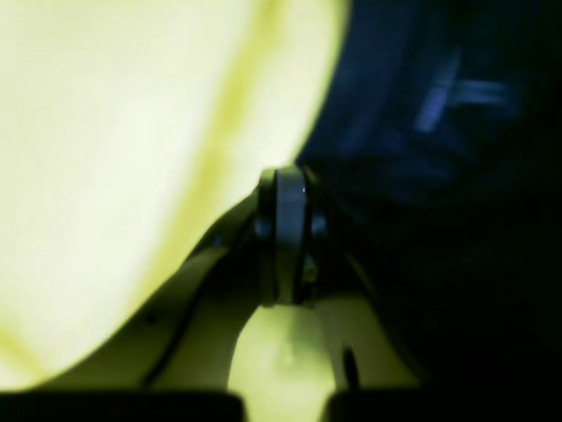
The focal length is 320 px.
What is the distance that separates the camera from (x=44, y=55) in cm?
13.8

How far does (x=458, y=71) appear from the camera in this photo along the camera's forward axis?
0.463 ft

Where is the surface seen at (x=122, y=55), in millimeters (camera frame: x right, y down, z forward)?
(-67, -66, 136)

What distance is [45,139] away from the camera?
0.133m

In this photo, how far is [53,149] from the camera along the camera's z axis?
133 mm

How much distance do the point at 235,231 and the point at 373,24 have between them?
0.112 m

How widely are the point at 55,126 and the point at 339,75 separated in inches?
4.77

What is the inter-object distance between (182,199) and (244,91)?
5.0 cm

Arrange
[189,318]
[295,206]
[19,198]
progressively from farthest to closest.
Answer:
1. [19,198]
2. [295,206]
3. [189,318]

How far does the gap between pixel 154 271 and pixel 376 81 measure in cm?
12.1

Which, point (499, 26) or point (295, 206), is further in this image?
point (499, 26)

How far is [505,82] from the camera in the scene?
0.139m

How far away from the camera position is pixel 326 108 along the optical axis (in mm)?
134

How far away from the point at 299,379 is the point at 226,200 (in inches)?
2.81

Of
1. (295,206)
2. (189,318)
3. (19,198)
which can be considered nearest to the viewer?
(189,318)

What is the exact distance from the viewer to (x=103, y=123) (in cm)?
13.2

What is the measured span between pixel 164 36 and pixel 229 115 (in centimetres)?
4.6

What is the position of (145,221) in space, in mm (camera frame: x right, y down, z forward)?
(-53, 4, 125)

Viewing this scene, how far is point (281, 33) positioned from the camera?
133 millimetres

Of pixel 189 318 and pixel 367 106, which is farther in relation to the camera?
pixel 367 106

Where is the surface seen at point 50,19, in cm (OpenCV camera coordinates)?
(-10.2, -8.5, 14.0)

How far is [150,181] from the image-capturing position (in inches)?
5.01

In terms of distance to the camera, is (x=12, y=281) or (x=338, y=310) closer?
(x=338, y=310)
